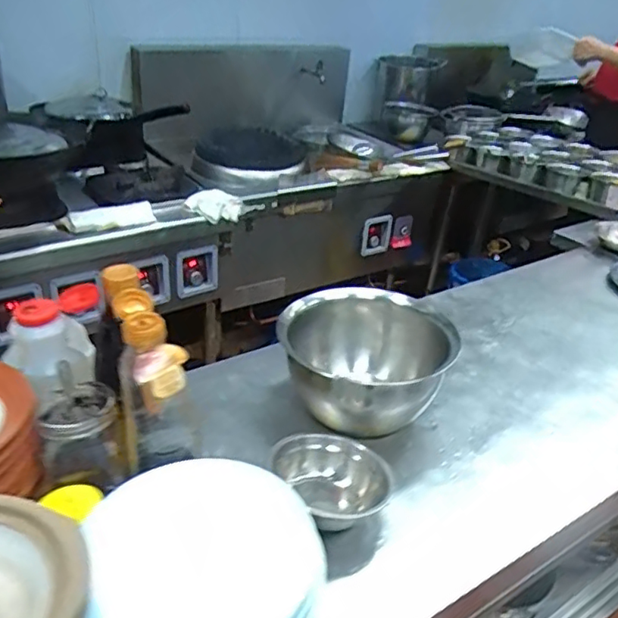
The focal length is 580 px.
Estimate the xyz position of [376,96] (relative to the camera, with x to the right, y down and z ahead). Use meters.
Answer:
(0.283, -0.888, 2.432)

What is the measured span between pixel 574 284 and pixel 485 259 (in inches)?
47.70

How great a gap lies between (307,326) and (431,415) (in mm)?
251

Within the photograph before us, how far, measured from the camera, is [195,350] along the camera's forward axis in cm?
215.0

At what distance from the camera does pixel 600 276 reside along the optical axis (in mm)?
1403

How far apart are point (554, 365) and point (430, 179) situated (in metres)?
1.16

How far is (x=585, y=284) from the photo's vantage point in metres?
1.37

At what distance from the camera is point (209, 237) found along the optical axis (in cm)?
170.6

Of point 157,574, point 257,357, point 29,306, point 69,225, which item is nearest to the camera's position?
point 157,574

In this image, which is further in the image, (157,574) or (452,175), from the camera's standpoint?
(452,175)

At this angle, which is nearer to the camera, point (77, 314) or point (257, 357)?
point (77, 314)

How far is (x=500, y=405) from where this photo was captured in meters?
0.96

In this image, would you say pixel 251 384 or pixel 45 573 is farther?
pixel 251 384

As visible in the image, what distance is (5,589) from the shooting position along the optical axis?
0.56 meters

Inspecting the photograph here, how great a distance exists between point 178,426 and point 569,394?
0.68m

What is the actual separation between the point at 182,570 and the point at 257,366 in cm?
46.0

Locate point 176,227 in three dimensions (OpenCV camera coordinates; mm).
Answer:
(-381, -234, 1669)

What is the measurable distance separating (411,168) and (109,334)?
1.44m

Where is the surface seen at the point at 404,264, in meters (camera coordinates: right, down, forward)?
(0.387, -0.180, 2.367)

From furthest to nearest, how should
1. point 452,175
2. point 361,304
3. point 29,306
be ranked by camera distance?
point 452,175 → point 361,304 → point 29,306

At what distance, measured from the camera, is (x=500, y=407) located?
957mm

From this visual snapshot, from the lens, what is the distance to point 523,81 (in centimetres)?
258.2

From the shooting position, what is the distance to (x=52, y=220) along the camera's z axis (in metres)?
1.69
